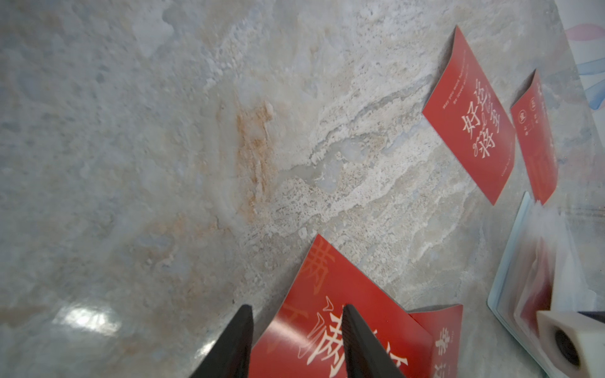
Operator: How much more forward travel do the fingers need to be level with the photo album at pixel [511, 277]?
Robot: 10.1 centimeters
Operator: Should the TCP slide left or right to align with the photo album at pixel [511, 277]?
Robot: right
